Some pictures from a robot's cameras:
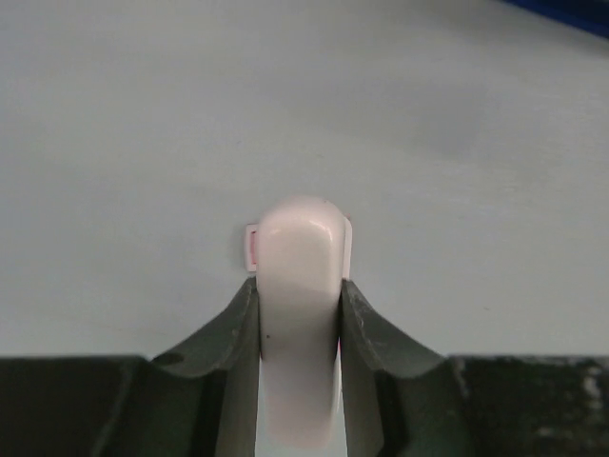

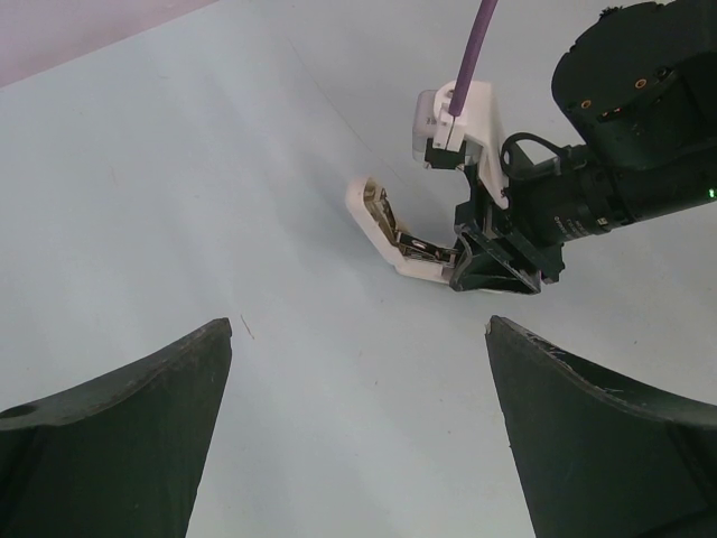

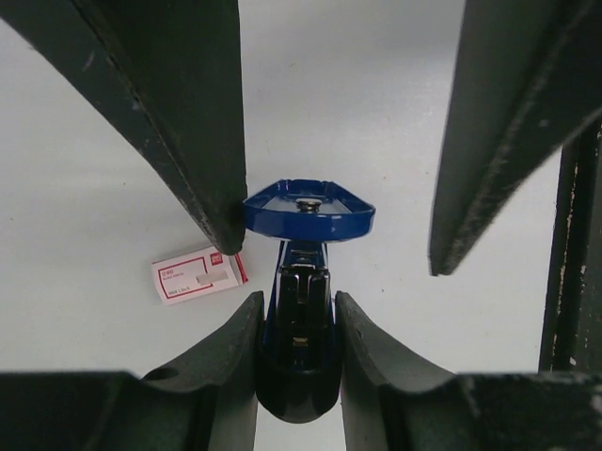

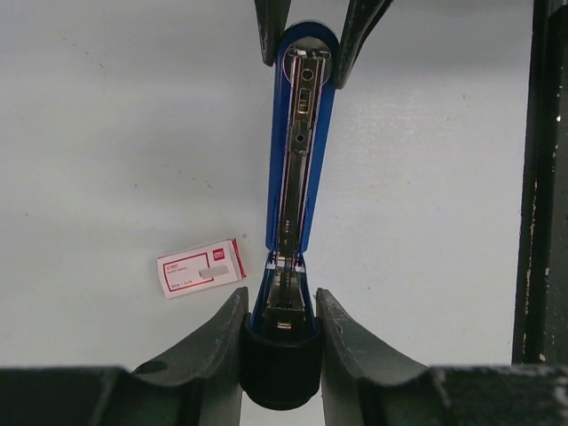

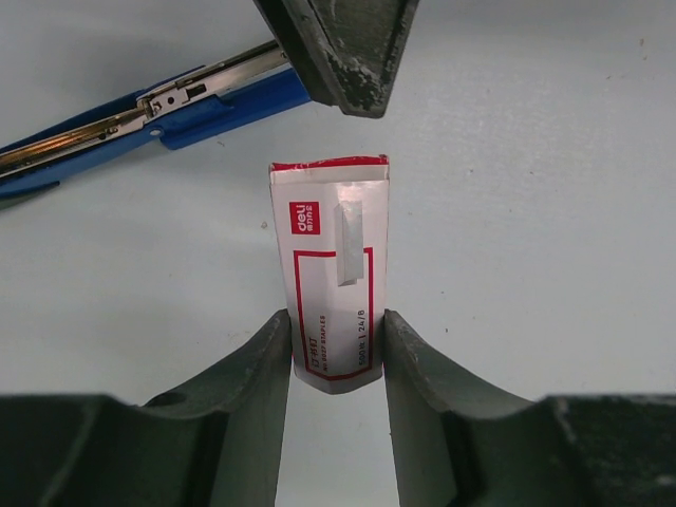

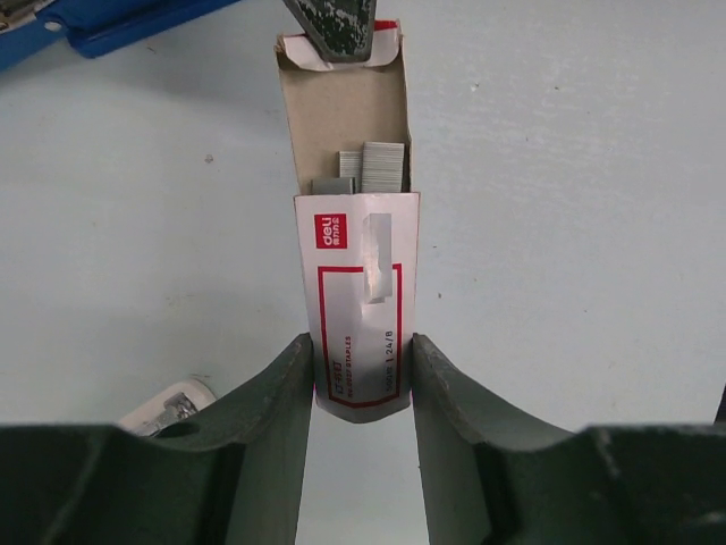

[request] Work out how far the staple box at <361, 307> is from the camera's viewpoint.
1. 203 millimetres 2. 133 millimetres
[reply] 2
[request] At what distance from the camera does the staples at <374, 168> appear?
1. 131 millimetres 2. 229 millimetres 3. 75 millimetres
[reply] 1
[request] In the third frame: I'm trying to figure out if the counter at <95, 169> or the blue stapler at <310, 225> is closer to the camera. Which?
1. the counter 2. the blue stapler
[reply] 2
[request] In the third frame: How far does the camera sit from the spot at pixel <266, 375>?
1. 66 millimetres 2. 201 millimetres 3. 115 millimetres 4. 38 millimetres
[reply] 3
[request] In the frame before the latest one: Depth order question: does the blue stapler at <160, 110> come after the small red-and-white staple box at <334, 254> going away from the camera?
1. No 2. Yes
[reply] 2
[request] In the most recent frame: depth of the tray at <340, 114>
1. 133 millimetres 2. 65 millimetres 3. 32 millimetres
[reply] 1
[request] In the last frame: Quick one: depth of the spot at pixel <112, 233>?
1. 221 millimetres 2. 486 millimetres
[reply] 1
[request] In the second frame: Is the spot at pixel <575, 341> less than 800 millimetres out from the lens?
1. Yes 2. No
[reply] 1
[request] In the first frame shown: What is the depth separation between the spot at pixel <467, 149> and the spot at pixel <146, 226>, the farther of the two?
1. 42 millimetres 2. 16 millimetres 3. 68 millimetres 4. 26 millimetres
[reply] 1
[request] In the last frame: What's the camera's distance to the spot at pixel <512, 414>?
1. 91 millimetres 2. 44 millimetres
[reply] 1
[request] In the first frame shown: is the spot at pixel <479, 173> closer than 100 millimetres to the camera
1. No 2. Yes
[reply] 1
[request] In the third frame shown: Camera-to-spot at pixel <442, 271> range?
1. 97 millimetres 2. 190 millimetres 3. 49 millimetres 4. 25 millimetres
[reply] 1
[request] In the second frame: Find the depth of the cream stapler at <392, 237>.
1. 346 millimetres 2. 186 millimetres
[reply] 1
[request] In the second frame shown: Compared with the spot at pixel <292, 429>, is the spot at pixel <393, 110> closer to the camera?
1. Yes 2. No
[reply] 2
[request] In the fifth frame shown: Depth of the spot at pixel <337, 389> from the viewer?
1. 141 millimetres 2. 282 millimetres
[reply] 1
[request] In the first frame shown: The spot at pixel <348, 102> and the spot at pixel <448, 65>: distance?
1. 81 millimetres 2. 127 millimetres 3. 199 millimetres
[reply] 1
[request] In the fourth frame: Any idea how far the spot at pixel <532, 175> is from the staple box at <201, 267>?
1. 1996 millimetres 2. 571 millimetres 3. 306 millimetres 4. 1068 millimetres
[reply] 3
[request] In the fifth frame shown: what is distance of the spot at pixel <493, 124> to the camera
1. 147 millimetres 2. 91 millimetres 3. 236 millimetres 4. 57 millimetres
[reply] 3
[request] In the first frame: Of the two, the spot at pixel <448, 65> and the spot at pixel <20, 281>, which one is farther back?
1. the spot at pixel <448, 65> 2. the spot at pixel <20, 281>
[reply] 2
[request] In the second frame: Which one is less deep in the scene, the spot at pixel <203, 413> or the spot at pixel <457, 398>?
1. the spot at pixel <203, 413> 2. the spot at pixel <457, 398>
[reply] 1
